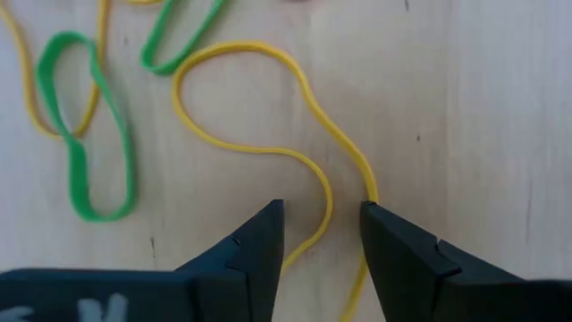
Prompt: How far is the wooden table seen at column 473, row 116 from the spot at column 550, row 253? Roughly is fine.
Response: ~0.05 m

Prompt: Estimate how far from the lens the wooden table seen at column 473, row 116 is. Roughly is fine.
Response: ~0.09 m

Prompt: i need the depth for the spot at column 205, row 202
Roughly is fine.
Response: ~0.10 m

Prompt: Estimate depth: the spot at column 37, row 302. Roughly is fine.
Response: ~0.04 m

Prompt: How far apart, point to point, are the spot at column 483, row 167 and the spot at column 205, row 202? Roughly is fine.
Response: ~0.09 m

